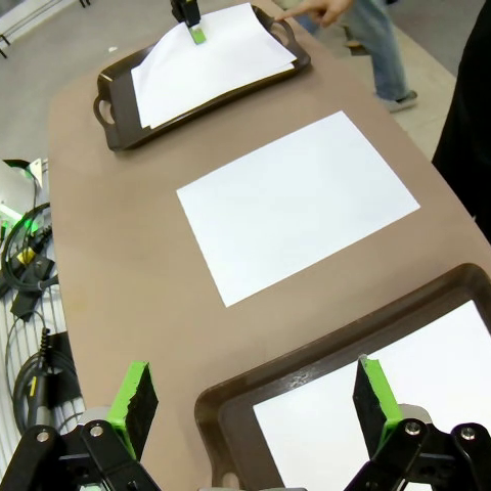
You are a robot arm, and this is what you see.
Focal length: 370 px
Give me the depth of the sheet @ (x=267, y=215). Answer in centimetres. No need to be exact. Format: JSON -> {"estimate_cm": 51}
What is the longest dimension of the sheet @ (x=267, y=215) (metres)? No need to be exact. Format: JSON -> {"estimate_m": 0.30}
